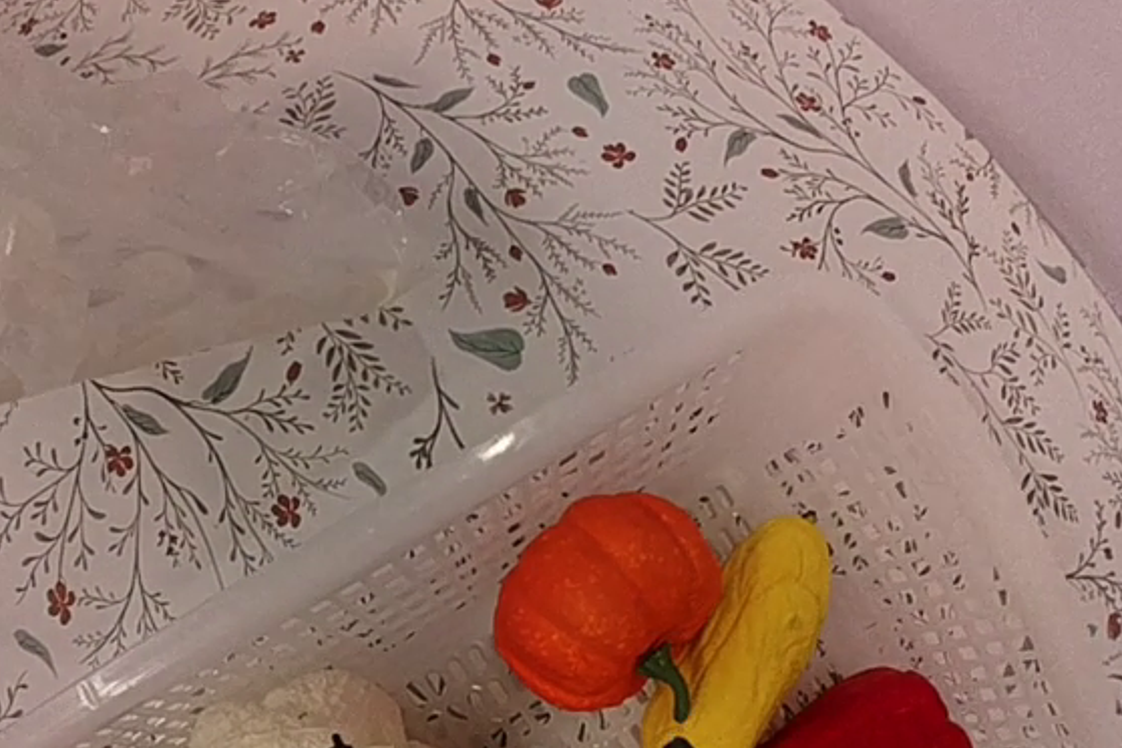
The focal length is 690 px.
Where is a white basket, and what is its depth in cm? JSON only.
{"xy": [797, 405], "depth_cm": 24.2}
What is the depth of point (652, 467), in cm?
22.8
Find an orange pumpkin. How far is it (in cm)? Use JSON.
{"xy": [618, 586], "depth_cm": 19.4}
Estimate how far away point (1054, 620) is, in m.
0.17
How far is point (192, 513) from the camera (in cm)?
27.9
